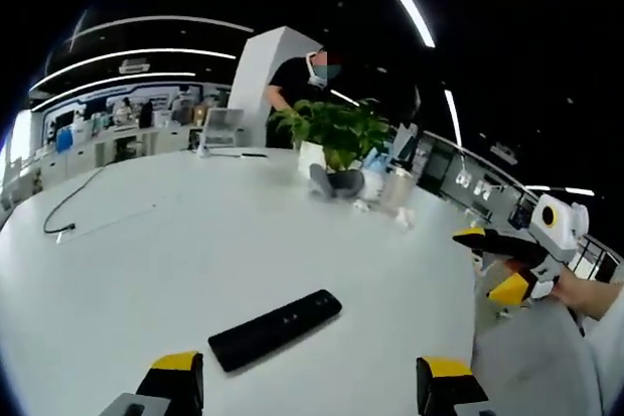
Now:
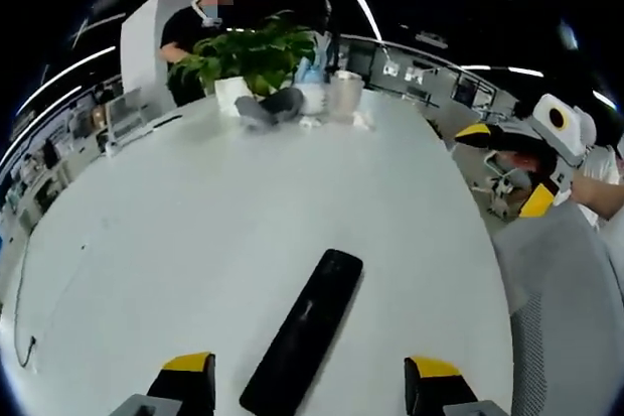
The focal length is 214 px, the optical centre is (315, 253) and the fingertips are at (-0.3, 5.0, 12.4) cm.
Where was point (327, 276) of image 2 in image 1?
[318, 306]
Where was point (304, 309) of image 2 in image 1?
[290, 317]
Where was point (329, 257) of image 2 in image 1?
[322, 295]
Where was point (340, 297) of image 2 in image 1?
[311, 320]
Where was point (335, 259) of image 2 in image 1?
[326, 298]
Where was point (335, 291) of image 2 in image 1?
[312, 314]
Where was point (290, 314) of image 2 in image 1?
[271, 313]
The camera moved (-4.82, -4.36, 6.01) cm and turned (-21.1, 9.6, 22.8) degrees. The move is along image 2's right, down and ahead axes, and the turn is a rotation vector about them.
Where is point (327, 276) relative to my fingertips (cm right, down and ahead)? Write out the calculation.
Match in image 1: (318, 306)
Lens distortion: small
Corrected for the turn = (318, 306) rotated by (21.1, -9.6, -22.8) degrees = (287, 230)
Disparity in y = 230 - 276 = -46 px
Pixels from centre = 230 - 253 = -23 px
Depth = (focal length × move down - pixels from centre × move ahead) / disparity = (214 × (-4.36) - (-23) × 6.01) / (-46) = (-933.04 - (-138.23)) / (-46) = -794.81 / (-46) = 17.3 cm
Right of the camera = (x - centre x) × depth / focal length = (327 - 315) × 17.3 / 214 = 1.0 cm
Down from the camera = (y - centre y) × depth / focal length = (276 - 253) × 17.3 / 214 = 1.9 cm
Offset = (right, down, depth) - fingertips = (1.0, 1.9, 17.3) - (-0.3, 5.0, 12.4) = (1.3, -3.1, 4.9) cm
Between the fingers? no
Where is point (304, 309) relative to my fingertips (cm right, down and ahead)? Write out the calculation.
Match in image 1: (290, 317)
Lens distortion: small
Corrected for the turn = (290, 317) rotated by (21.1, -9.6, -22.8) degrees = (266, 250)
Disparity in y = 250 - 309 = -59 px
Pixels from centre = 250 - 253 = -3 px
Depth = (focal length × move down - pixels from centre × move ahead) / disparity = (214 × (-4.36) - (-3) × 6.01) / (-59) = (-933.04 - (-18.03)) / (-59) = -915.01 / (-59) = 15.5 cm
Right of the camera = (x - centre x) × depth / focal length = (304 - 315) × 15.5 / 214 = -0.8 cm
Down from the camera = (y - centre y) × depth / focal length = (309 - 253) × 15.5 / 214 = 4.1 cm
Offset = (right, down, depth) - fingertips = (-0.8, 4.1, 15.5) - (-0.3, 5.0, 12.4) = (-0.5, -0.9, 3.1) cm
Between the fingers? no
